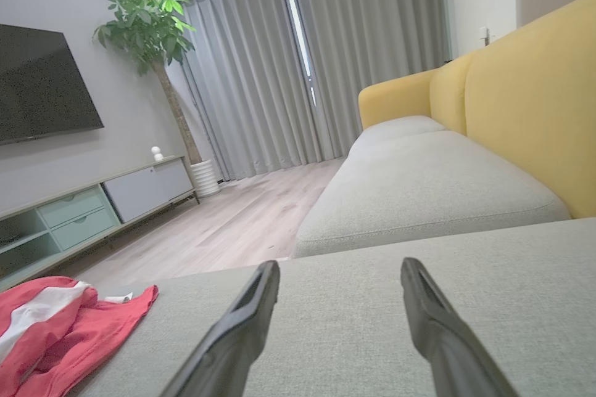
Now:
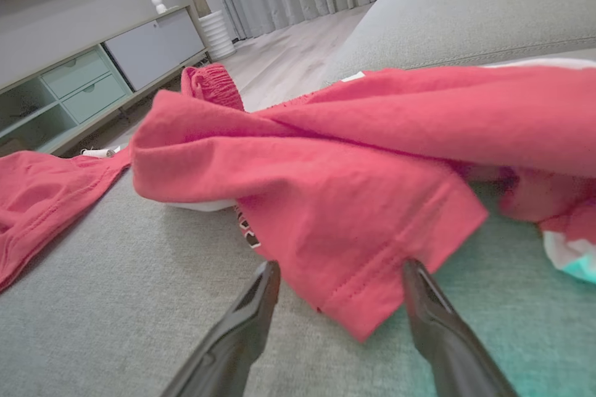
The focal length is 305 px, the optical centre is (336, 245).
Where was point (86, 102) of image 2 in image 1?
[74, 232]
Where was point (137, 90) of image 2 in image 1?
[125, 222]
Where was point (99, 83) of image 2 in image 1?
[91, 215]
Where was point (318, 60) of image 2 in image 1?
[292, 202]
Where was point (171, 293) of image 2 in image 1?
out of view
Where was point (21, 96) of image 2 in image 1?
[12, 224]
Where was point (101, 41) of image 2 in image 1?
[101, 181]
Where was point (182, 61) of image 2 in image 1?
[171, 199]
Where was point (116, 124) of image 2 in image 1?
[98, 250]
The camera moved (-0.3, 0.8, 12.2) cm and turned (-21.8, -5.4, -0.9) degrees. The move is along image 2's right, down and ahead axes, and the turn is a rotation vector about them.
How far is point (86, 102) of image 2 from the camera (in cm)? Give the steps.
Match in image 1: (74, 232)
Lens distortion: too large to triangulate
Depth by eye ≈ 170.7 cm
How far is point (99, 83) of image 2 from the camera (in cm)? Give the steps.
Match in image 1: (91, 215)
Lens distortion: too large to triangulate
Depth by eye ≈ 177.0 cm
